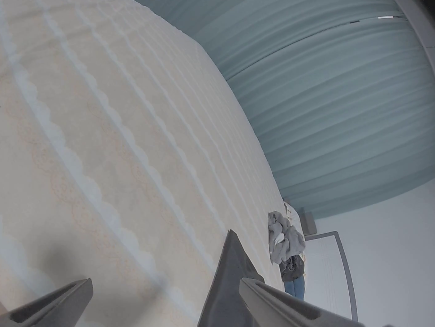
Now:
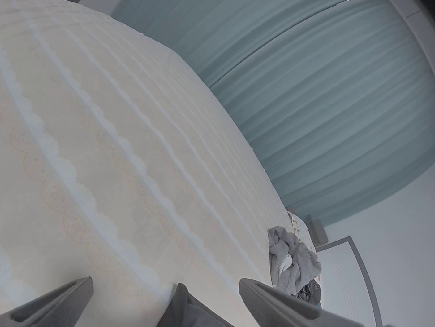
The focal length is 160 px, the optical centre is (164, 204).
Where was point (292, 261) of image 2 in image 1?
[284, 237]
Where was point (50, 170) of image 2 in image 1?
[185, 171]
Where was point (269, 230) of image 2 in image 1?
[269, 214]
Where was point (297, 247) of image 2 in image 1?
[288, 228]
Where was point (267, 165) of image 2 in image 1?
[269, 159]
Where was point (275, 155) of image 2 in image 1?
[277, 151]
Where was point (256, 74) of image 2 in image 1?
[270, 75]
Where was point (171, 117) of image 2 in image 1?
[215, 129]
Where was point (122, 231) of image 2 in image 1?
[212, 203]
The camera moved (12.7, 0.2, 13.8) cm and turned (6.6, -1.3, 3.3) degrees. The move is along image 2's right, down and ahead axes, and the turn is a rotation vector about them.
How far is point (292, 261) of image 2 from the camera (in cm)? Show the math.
Match in image 1: (284, 237)
Lens distortion: too large to triangulate
Depth by eye ≈ 36.0 cm
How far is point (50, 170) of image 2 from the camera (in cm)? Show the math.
Match in image 1: (185, 171)
Lens distortion: too large to triangulate
Depth by eye ≈ 11.0 cm
